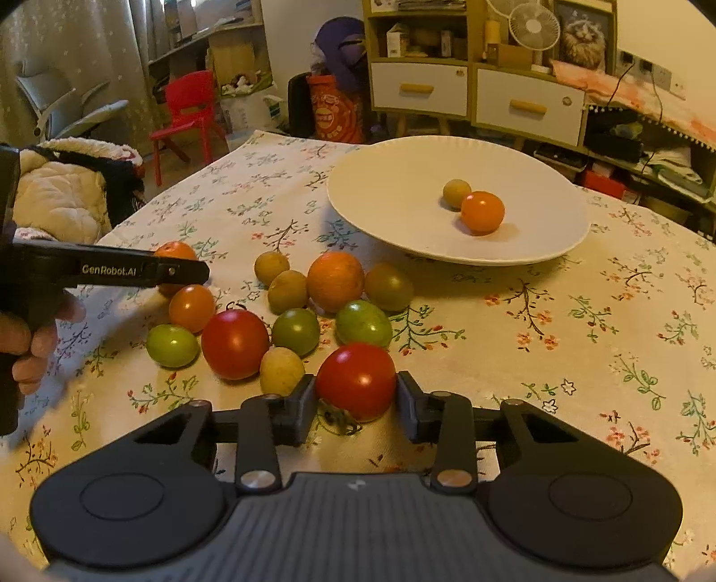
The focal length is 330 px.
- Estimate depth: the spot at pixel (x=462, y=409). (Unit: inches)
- Looks like 3.4 in.
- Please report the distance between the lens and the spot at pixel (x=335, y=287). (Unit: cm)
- Estimated at 18.9 cm.
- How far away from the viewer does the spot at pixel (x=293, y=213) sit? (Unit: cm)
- It's about 29.8 cm away.
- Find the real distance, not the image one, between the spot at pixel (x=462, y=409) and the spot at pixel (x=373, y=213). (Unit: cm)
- Around 17.9 cm, point to point.
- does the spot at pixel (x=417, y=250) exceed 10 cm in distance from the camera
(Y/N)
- Y
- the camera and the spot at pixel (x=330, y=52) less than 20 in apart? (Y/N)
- N
